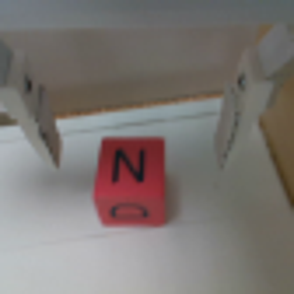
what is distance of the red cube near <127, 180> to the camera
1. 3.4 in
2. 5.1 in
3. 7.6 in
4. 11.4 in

3

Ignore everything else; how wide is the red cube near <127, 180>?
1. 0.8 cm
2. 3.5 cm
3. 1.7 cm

2

